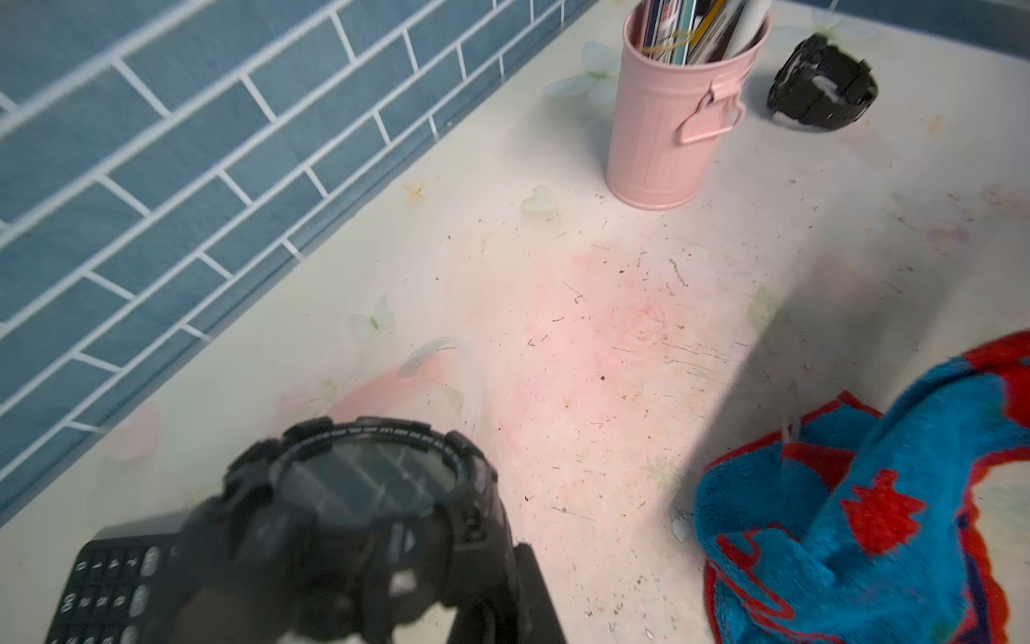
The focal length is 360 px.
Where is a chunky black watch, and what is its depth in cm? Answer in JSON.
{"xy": [824, 90], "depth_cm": 32.1}
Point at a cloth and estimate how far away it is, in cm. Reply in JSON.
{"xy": [834, 517], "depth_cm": 16.4}
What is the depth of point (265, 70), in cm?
29.4
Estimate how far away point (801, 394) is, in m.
0.256
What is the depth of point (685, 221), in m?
0.328
